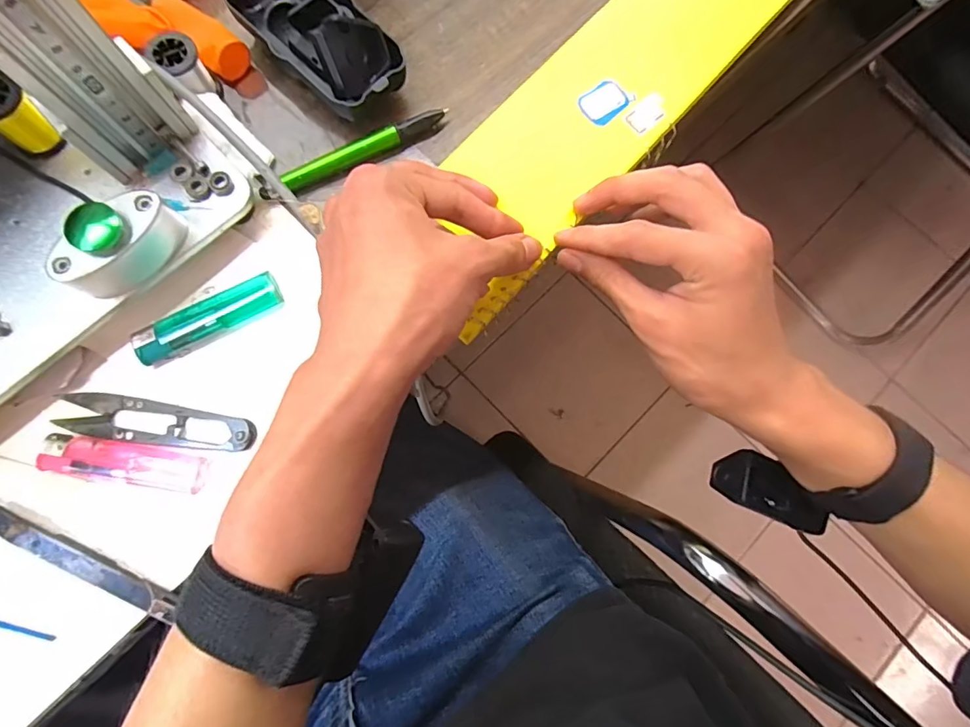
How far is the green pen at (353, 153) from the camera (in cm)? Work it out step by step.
Edges: (284, 186), (446, 115)
Physical size across the line of sight ≈ 10.2 cm
Size in pixels = √((446 - 284)² + (186 - 115)²) = 177 px
Focal length ≈ 490 px
Depth = focal length · physical size / size in pixels = 490 · 10.2 / 177 = 28.2 cm
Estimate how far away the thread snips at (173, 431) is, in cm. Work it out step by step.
Edges: (53, 419), (253, 444)
Physical size across the line of sight ≈ 10.5 cm
Size in pixels = √((253 - 53)² + (444 - 419)²) = 202 px
Depth = focal length · physical size / size in pixels = 490 · 10.5 / 202 = 25.5 cm
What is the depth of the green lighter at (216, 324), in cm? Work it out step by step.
Edges: (135, 356), (277, 285)
Physical size across the line of sight ≈ 8.5 cm
Size in pixels = √((277 - 135)² + (356 - 285)²) = 159 px
Depth = focal length · physical size / size in pixels = 490 · 8.5 / 159 = 26.2 cm
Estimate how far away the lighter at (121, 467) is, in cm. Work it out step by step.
Edges: (39, 453), (204, 477)
Physical size across the line of sight ≈ 8.3 cm
Size in pixels = √((204 - 39)² + (477 - 453)²) = 167 px
Depth = focal length · physical size / size in pixels = 490 · 8.3 / 167 = 24.4 cm
